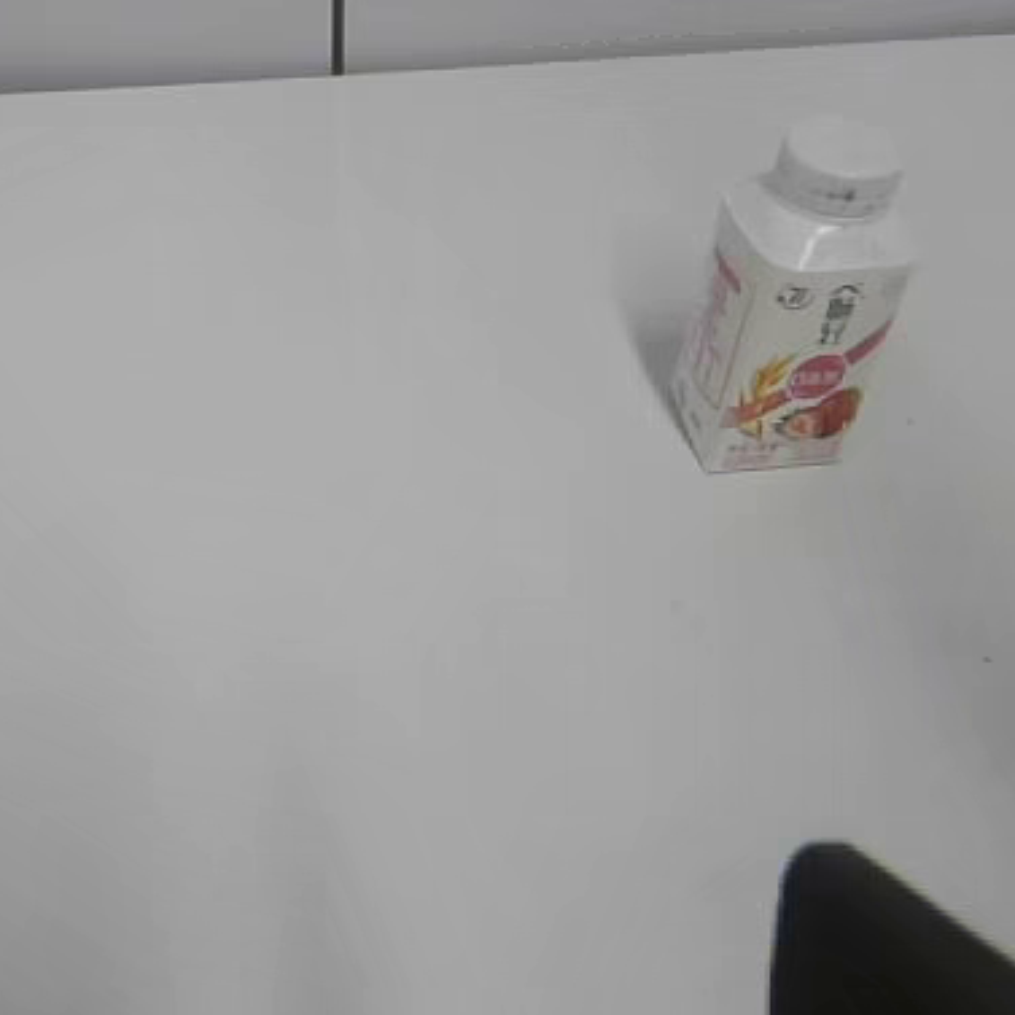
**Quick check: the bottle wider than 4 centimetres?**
Yes.

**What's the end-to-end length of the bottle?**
~11.9 centimetres.

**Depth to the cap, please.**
~40.5 centimetres.

